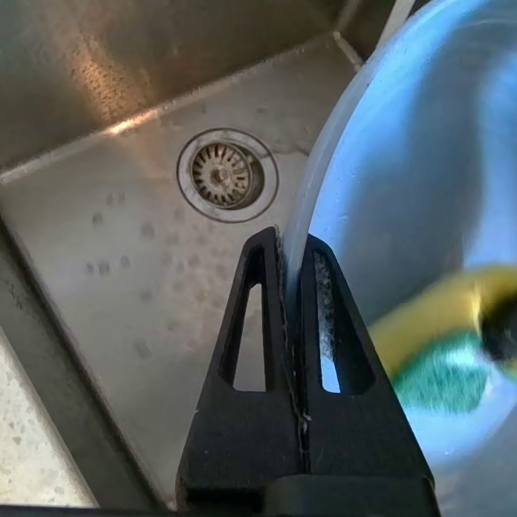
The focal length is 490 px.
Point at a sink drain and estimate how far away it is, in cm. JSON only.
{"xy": [227, 174], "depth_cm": 53.8}
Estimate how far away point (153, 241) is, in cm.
49.9
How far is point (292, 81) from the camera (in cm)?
58.9
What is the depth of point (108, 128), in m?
0.516
